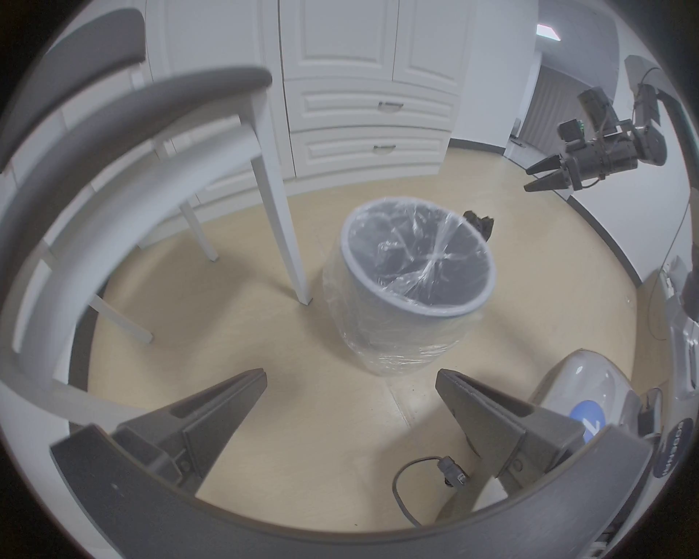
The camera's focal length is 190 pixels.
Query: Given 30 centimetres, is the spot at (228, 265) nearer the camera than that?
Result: nope
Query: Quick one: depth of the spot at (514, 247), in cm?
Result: That's 61.0 centimetres.
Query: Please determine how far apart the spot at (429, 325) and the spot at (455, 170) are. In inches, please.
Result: They're about 50.3 inches apart.
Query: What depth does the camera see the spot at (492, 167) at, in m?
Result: About 1.186 metres from the camera.
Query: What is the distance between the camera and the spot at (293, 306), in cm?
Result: About 44.7 centimetres from the camera.
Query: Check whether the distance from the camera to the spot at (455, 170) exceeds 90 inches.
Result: nope
